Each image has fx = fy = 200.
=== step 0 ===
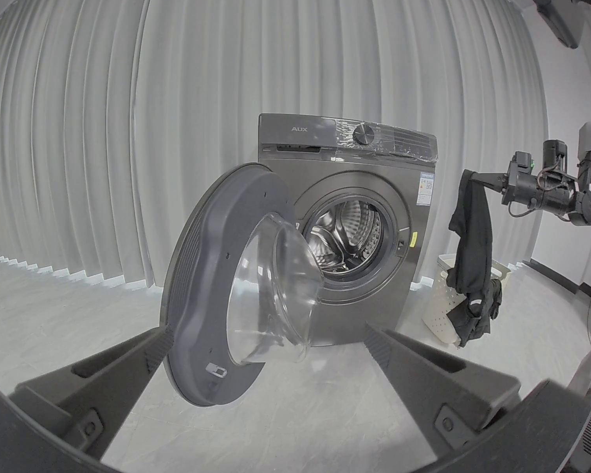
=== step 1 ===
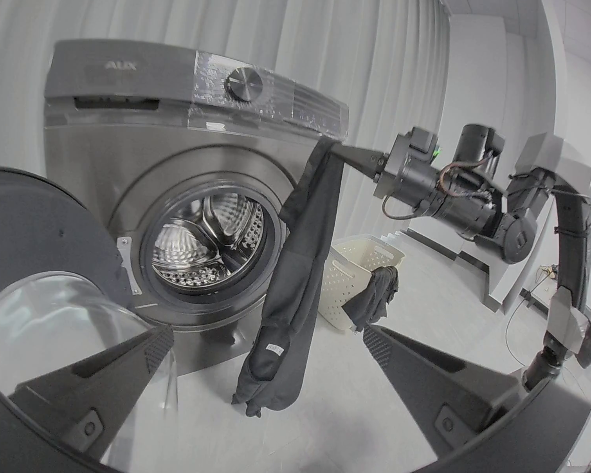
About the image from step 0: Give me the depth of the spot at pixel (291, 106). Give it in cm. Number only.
91.4
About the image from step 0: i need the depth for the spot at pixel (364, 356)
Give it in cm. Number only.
78.0
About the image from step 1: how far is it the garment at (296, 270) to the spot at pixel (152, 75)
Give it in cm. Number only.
35.8
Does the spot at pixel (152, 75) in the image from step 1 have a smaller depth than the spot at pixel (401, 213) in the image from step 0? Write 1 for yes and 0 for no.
1
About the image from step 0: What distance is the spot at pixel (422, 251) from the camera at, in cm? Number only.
125.3
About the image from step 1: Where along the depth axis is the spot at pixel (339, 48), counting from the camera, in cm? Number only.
79.7
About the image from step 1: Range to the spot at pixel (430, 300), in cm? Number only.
131.7
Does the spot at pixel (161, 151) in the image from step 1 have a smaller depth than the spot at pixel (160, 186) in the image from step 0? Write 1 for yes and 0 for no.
1
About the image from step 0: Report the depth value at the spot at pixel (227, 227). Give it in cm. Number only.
22.4
